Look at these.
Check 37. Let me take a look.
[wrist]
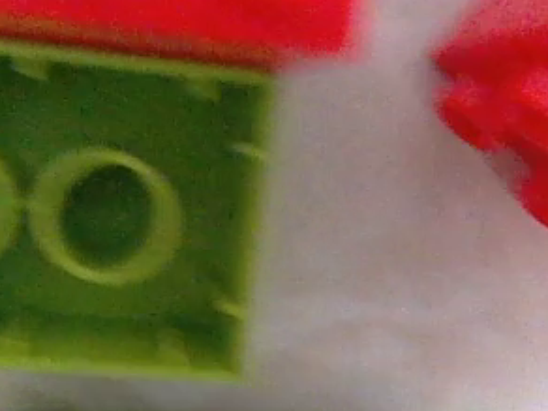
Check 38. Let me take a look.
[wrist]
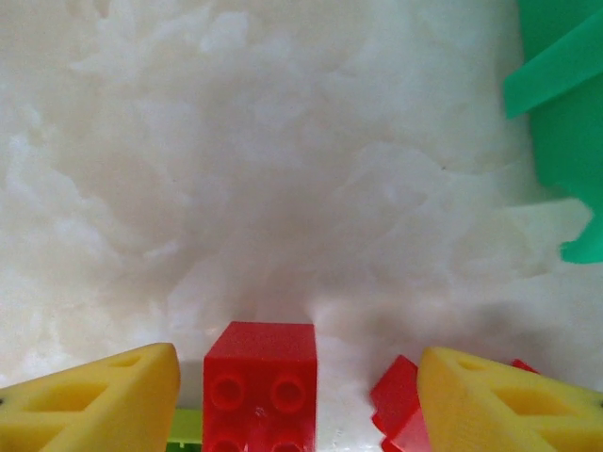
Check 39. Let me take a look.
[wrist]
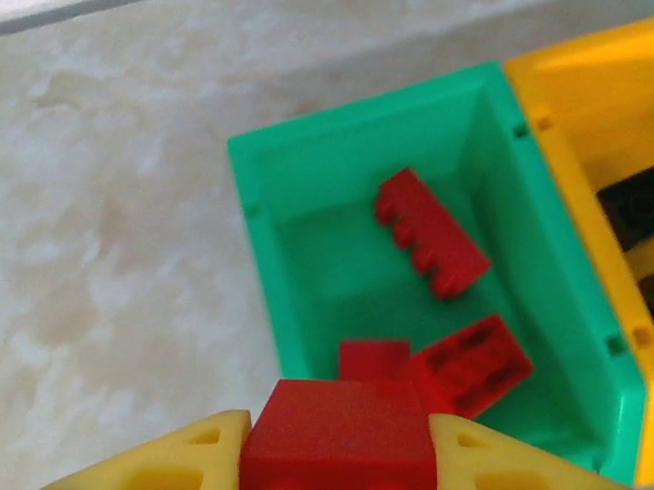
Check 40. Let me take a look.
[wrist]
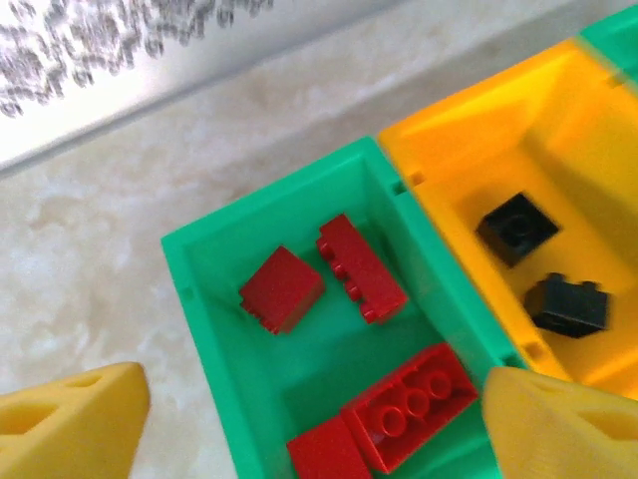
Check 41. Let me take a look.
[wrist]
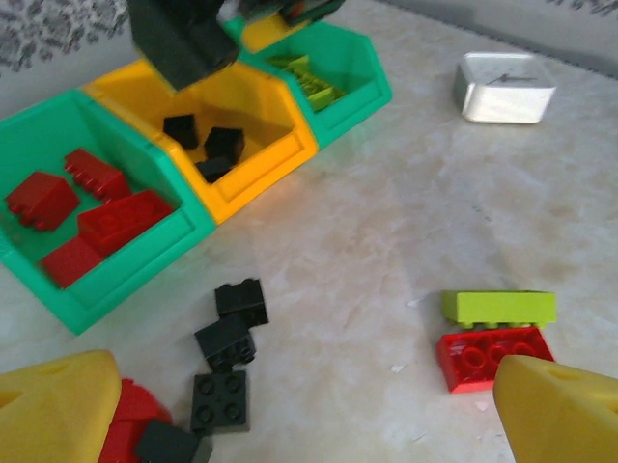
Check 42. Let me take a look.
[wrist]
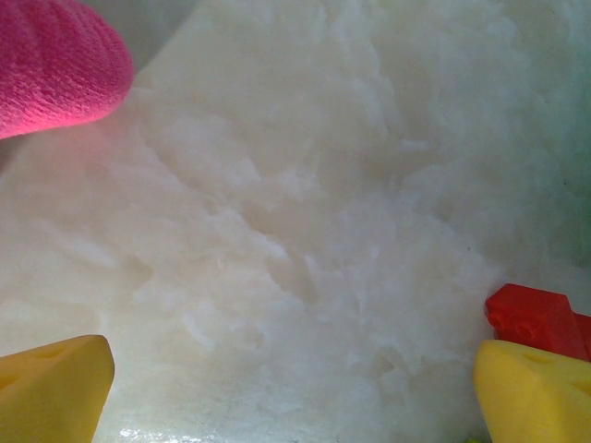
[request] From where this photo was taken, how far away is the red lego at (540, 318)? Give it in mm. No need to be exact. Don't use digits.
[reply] one hundred sixty-eight millimetres
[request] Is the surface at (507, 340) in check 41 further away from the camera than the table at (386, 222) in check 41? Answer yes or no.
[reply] no
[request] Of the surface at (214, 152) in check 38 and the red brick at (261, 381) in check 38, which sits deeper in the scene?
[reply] the surface at (214, 152) in check 38
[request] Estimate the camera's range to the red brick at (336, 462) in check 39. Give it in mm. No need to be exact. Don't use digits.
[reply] sixty-five millimetres
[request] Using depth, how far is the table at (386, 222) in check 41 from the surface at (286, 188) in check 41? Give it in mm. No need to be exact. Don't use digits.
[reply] ninety-nine millimetres
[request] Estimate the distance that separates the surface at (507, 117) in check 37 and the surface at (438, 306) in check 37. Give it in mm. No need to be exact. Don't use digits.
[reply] thirty-one millimetres
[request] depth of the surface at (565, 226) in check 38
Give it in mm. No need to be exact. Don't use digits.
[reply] one hundred thirty-six millimetres
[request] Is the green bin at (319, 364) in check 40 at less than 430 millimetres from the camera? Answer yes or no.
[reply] yes
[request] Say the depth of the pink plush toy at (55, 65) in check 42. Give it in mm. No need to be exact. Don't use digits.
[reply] eighty-five millimetres
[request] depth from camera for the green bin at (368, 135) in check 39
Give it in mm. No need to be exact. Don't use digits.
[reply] two hundred twenty-four millimetres
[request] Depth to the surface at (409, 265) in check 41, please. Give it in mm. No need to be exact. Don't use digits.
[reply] three hundred three millimetres
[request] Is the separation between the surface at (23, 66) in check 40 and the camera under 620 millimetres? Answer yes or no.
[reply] yes
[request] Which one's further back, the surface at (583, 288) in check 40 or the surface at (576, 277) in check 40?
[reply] the surface at (576, 277) in check 40
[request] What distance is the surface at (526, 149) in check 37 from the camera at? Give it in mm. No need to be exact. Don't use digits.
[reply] ninety-six millimetres
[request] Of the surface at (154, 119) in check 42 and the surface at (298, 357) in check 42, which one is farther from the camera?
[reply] the surface at (298, 357) in check 42
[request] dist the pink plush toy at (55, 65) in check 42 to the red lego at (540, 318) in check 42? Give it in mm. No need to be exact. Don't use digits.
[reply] two hundred nine millimetres
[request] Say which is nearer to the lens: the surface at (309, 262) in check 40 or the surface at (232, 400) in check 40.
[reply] the surface at (232, 400) in check 40
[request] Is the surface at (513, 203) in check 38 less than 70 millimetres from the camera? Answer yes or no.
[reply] no
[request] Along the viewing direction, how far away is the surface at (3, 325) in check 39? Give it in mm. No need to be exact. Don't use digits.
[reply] two hundred seventy-nine millimetres
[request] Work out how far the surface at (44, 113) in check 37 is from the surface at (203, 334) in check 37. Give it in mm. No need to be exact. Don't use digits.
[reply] thirty-two millimetres
